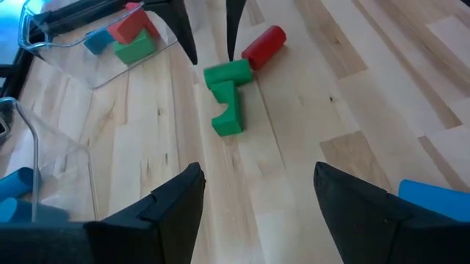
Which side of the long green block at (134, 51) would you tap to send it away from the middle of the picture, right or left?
right
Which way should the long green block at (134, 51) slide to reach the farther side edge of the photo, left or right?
right
